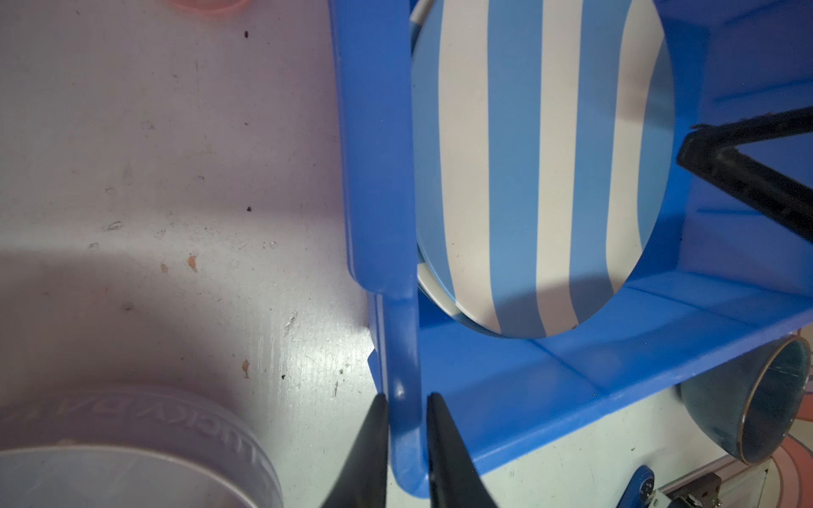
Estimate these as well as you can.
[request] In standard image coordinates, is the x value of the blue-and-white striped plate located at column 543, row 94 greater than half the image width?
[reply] Yes
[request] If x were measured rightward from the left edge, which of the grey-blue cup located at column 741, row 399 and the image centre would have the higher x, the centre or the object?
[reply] The object
